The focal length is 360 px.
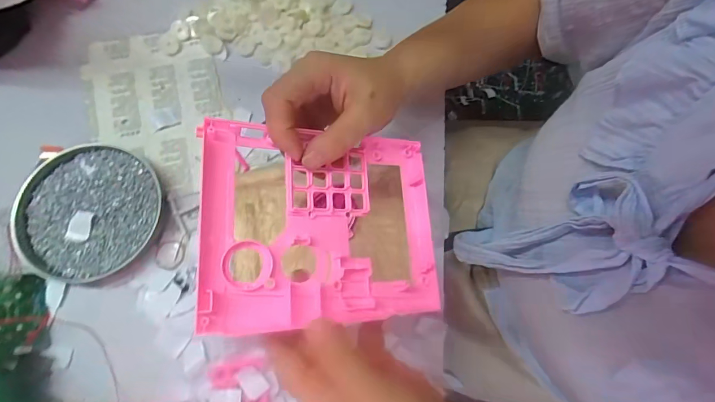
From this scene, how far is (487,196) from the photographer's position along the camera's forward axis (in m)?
0.437

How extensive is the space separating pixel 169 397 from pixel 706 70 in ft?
1.514

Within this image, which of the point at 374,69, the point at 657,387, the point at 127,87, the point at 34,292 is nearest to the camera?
the point at 657,387

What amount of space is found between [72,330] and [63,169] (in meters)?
0.159

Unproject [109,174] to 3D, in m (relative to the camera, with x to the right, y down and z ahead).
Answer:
(-0.253, -0.027, 0.372)

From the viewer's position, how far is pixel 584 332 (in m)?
0.241

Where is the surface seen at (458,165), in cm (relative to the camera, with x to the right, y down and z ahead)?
(12.5, -4.5, 45.2)

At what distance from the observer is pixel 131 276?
365 millimetres

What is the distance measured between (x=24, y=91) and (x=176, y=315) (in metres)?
0.312

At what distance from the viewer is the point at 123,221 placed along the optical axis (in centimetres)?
37.3

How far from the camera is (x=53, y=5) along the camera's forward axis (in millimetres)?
425

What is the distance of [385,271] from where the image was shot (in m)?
0.349

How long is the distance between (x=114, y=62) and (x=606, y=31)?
0.494 metres

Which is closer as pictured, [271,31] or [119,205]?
[119,205]

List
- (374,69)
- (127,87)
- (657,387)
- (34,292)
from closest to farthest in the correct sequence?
(657,387) < (374,69) < (34,292) < (127,87)

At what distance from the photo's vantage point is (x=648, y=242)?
0.201m

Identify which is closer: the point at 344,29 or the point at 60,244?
the point at 60,244

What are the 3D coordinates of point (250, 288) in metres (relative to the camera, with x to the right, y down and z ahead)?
(-0.066, 0.054, 0.226)

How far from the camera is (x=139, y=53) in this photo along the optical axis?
1.401ft

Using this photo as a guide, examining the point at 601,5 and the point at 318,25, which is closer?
the point at 601,5

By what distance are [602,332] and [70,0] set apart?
2.033 ft

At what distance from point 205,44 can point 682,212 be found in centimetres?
46.6

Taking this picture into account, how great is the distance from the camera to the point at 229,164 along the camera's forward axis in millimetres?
244
